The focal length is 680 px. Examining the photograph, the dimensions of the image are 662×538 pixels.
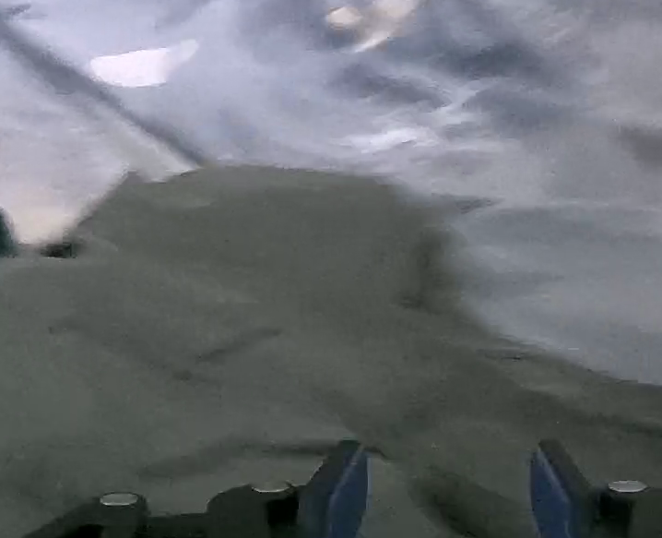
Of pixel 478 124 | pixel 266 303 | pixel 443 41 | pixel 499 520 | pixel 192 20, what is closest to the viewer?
pixel 499 520

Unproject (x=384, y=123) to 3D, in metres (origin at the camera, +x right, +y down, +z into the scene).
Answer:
(0.033, -0.095, 0.443)

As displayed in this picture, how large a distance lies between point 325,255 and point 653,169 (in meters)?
0.194

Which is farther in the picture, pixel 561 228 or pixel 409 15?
pixel 409 15

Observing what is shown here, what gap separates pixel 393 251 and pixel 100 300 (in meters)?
0.126

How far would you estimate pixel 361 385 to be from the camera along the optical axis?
0.236 m

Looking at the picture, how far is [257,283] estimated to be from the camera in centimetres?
28.9

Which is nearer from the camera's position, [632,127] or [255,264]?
[255,264]

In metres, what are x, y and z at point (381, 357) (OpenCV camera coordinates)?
(0.018, 0.032, 0.249)

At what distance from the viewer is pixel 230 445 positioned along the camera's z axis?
0.693 ft

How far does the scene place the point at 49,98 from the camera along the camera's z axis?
53.2 centimetres

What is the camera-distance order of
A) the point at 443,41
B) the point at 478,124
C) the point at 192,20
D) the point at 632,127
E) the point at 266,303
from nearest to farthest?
the point at 266,303 → the point at 632,127 → the point at 478,124 → the point at 443,41 → the point at 192,20

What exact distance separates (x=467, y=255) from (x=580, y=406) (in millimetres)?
106

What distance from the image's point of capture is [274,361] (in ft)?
0.811

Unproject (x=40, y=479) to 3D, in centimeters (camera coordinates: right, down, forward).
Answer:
(-9.3, 6.4, 19.6)

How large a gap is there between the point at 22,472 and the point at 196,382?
7.0cm

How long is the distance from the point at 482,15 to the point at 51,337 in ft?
1.234

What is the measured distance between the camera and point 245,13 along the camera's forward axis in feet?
1.870

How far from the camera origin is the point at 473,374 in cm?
24.0

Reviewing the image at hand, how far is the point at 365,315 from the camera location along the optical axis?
27.0cm

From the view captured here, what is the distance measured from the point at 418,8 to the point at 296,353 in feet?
1.138

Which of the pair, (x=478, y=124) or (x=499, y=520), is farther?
(x=478, y=124)

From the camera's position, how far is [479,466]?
207mm
